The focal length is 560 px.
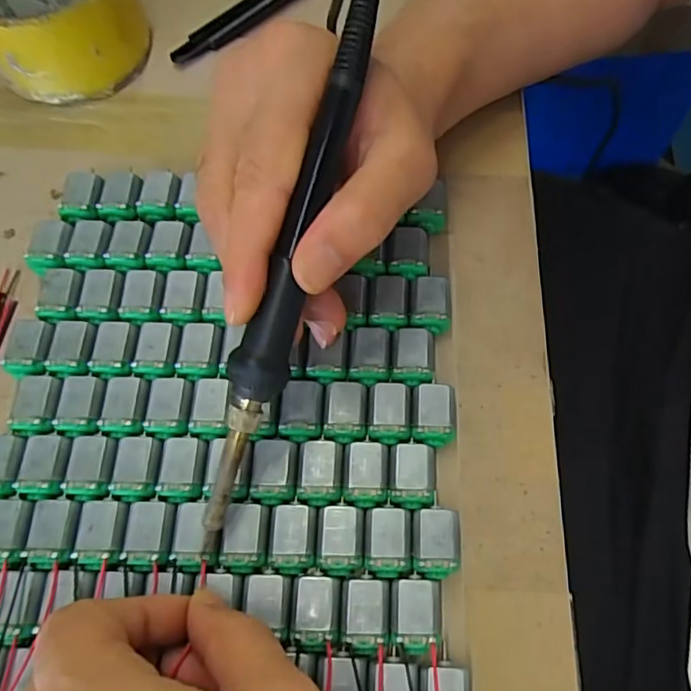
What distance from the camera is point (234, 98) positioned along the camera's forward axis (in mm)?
207

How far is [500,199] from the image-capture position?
0.301 meters

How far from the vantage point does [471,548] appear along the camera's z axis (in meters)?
0.229

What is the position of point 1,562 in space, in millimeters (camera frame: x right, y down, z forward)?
(-135, 86, 229)

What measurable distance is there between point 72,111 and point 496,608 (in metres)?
0.345

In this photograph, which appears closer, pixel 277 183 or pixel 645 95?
pixel 277 183

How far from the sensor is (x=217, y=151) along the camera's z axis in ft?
0.676

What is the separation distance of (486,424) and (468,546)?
0.180 feet

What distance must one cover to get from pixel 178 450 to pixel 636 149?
1175mm

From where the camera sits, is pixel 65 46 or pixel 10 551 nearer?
pixel 10 551

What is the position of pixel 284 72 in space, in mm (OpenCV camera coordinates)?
(-20, -92, 196)

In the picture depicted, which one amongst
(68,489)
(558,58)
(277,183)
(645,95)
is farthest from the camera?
(645,95)

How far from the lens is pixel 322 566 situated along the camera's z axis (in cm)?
21.8

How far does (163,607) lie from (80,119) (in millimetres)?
275

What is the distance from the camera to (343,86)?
195mm

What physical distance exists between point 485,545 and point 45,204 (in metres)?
0.283

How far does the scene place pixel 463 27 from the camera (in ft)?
0.834

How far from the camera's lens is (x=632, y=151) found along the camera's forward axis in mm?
1114

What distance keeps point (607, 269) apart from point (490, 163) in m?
0.156

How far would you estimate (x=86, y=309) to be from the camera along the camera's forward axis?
10.66 inches

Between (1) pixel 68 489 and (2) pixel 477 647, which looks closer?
(2) pixel 477 647

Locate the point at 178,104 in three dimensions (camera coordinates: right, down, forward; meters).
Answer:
(-0.094, -0.137, 0.337)

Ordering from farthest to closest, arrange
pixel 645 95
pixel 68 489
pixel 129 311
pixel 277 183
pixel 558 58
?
pixel 645 95, pixel 558 58, pixel 129 311, pixel 68 489, pixel 277 183
